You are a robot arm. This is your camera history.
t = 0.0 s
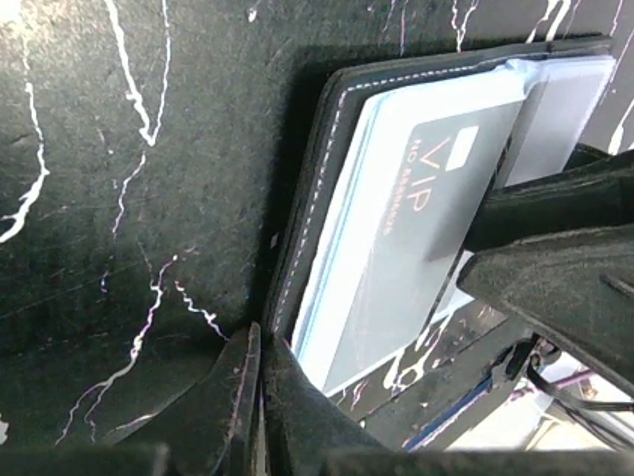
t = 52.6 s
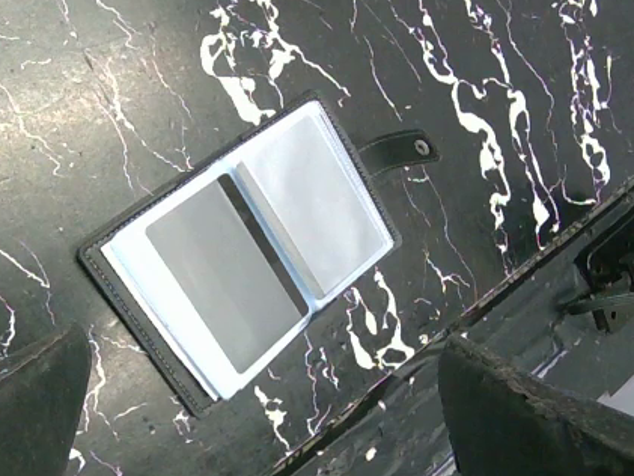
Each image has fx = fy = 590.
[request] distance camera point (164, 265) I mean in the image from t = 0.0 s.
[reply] 11.2 centimeters
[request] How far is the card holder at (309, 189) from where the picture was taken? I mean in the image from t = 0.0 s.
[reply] 12.0 centimeters
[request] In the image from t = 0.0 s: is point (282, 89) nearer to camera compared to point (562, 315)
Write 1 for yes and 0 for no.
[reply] 1
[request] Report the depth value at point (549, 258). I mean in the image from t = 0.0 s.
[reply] 15.6 centimeters
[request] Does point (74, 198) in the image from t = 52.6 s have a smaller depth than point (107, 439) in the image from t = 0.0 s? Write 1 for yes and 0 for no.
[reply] 0
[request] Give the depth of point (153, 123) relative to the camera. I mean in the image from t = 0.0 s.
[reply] 9.4 centimeters
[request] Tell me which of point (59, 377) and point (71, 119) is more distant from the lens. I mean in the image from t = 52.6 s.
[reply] point (71, 119)
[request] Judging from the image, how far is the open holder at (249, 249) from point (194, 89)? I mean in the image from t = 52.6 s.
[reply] 8.4 centimeters
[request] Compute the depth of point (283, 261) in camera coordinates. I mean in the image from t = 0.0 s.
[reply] 13.2 centimeters
